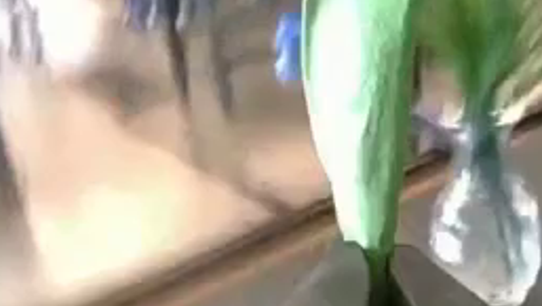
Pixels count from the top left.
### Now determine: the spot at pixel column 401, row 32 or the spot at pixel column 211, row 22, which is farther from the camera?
the spot at pixel column 211, row 22

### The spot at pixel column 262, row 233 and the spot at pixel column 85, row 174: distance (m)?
about 2.90 m

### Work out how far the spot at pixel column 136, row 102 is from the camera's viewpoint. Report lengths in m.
about 3.41 m

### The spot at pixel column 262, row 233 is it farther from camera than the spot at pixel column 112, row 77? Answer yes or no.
no

